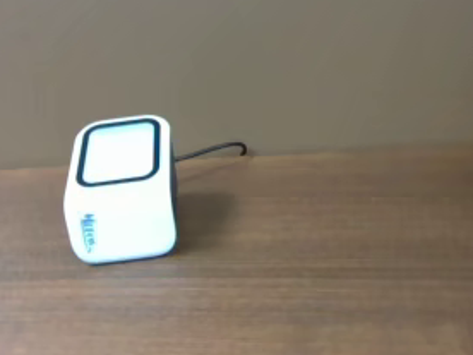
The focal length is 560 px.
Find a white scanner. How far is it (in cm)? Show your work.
Location: (119, 191)
Endpoints: (66, 193), (175, 185)
Apparent span = √((175 − 66)² + (193 − 185)²) = 109 px
Physical span ≈ 9.1 cm
Distance from the camera = focal length × physical span ÷ apparent span = 560 × 9.1 ÷ 109 = 46.8 cm
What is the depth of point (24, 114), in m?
0.658
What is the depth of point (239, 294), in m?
0.414
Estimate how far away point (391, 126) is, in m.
0.610
